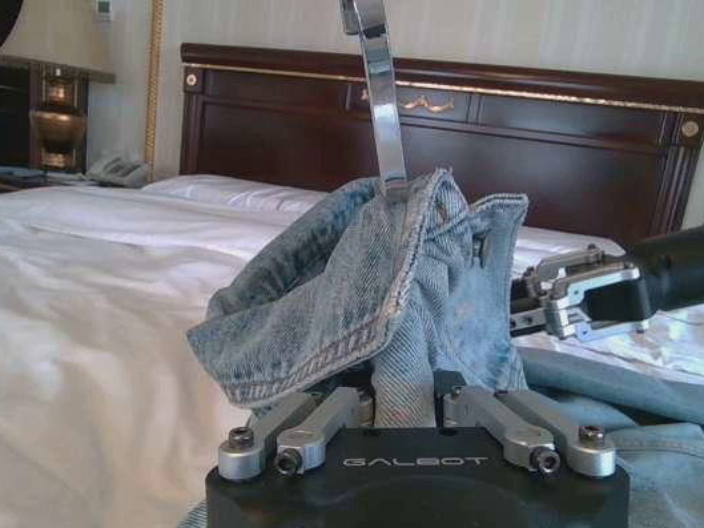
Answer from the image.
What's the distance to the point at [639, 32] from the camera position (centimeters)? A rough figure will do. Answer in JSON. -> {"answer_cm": 163}
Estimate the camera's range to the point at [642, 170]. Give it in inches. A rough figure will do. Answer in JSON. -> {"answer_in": 65}
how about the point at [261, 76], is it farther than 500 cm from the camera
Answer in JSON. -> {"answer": false}
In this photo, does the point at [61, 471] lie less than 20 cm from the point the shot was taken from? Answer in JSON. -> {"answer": false}
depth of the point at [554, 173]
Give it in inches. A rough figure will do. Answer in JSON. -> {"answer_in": 69}
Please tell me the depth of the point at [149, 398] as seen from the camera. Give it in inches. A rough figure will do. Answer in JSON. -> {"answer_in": 18}
